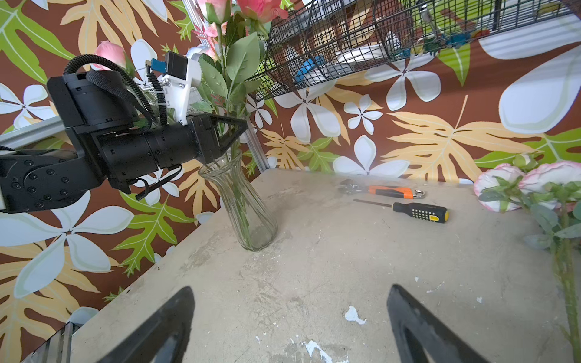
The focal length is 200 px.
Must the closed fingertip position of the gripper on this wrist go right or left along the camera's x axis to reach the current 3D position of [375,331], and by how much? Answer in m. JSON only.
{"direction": "right", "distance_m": 0.118}

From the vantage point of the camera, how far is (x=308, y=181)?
66.2 cm

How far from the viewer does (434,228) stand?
1.210ft

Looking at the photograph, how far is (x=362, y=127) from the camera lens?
539 millimetres

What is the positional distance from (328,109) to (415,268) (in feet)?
1.363

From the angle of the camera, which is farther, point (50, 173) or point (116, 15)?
point (116, 15)

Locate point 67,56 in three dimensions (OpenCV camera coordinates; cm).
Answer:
(-52.7, -27.6, 48.3)

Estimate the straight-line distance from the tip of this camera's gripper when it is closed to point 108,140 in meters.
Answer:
0.293

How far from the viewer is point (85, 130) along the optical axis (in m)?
0.237

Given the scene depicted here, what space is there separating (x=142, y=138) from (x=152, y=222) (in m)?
0.479

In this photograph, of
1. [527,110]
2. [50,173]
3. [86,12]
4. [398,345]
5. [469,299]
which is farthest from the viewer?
[86,12]

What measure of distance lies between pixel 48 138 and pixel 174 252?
391 millimetres

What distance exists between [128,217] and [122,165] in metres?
0.448

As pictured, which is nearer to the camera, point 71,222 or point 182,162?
point 182,162

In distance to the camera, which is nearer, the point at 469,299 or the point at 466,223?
the point at 469,299

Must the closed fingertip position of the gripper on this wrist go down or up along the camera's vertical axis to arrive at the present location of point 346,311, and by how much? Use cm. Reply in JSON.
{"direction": "down", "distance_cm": 13.7}

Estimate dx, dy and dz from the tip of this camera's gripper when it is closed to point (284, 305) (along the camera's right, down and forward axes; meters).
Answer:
(-0.009, 0.154, 0.264)

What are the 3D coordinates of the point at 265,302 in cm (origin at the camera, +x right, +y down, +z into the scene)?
(-4.3, 21.0, 37.7)

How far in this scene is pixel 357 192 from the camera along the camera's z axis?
52.4 centimetres

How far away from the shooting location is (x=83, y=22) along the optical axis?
0.498 metres

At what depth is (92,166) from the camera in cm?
24.1

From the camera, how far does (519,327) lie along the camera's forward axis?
233 mm

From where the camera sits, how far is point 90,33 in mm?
507

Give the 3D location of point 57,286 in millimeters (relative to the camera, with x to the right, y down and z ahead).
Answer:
(-584, 247, 511)

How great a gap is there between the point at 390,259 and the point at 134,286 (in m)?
0.649

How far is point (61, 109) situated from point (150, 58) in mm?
486

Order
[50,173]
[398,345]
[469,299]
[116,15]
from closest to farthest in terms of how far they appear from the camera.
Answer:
[398,345], [50,173], [469,299], [116,15]
